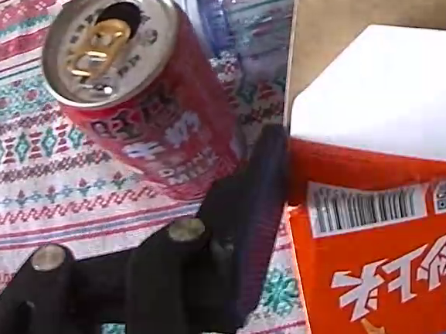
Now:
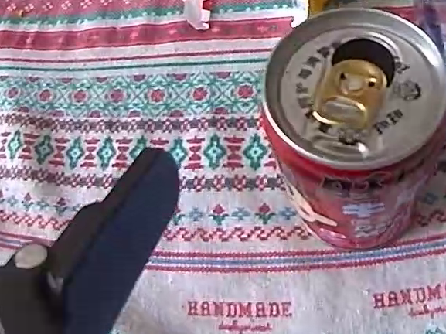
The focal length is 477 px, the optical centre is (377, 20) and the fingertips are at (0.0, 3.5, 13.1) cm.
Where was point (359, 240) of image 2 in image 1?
[180, 187]
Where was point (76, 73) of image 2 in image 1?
out of view
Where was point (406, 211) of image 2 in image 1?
[205, 153]
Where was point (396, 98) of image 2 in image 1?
[137, 45]
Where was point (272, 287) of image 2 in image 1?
[130, 244]
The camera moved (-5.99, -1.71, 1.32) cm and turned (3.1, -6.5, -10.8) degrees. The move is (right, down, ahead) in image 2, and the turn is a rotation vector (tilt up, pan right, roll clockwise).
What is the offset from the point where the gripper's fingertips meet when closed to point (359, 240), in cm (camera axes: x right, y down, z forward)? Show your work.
Same point in image 1: (180, 187)
Lens distortion: too large to triangulate
Estimated depth ≈ 15.1 cm
Right of the camera ≈ -0.6 cm
Down from the camera ≈ 7.5 cm
From the fingertips = (right, down, depth) - fingertips = (-0.6, 7.5, 15.1) - (0.0, 3.5, 13.1) = (-0.6, 4.0, 2.0) cm
Between the fingers? no
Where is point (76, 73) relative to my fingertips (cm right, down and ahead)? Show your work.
Same point in image 1: out of view, so can't triangulate
Estimated depth ≈ 20.6 cm
Right of the camera ≈ -15.3 cm
Down from the camera ≈ 2.7 cm
From the fingertips = (right, down, depth) - fingertips = (-15.3, 2.7, 20.6) - (0.0, 3.5, 13.1) = (-15.3, -0.8, 7.5) cm
Between the fingers? no
